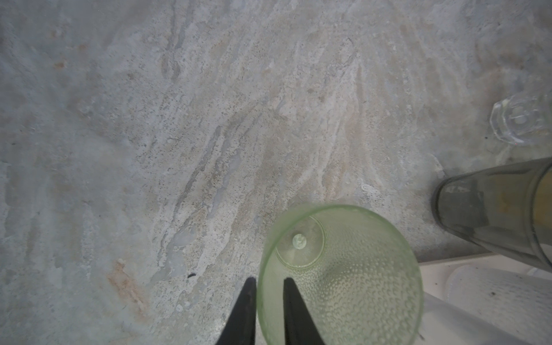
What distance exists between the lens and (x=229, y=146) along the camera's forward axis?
188mm

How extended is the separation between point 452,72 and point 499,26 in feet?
0.246

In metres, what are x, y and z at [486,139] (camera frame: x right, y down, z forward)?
(0.224, -0.036, 0.203)

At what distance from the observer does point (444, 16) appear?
207 millimetres

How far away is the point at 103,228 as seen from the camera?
178 millimetres

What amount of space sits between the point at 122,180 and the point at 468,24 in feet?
1.260

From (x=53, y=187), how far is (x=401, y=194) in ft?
1.086

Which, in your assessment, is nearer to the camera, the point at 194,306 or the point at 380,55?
the point at 194,306

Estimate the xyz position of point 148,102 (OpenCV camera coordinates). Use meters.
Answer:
(-0.118, -0.066, 0.186)

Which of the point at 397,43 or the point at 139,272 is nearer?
the point at 139,272

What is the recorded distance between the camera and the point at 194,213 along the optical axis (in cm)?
18.3

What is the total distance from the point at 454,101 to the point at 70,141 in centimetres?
38.1

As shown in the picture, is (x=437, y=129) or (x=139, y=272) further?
(x=437, y=129)

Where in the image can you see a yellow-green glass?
(340, 278)

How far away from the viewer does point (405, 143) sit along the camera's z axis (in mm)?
198

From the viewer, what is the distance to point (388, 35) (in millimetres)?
203

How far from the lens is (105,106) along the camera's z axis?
183 mm
